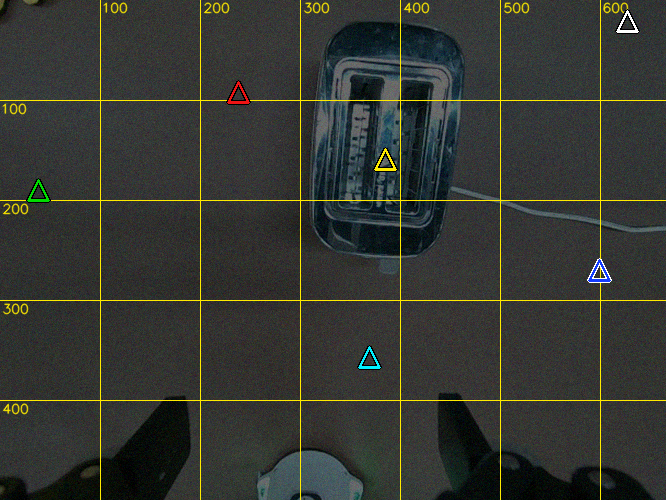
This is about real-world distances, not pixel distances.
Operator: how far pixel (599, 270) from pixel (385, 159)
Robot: 43.7cm
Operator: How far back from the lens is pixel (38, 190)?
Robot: 65.4cm
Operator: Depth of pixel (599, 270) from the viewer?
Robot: 65.6cm
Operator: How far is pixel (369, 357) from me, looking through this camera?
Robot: 70.4cm
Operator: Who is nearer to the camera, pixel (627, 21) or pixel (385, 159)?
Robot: pixel (385, 159)
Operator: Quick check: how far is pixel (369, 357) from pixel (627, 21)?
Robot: 61.9cm
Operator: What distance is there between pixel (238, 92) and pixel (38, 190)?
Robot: 34.8cm
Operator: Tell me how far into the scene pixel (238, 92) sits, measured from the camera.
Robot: 60.9cm
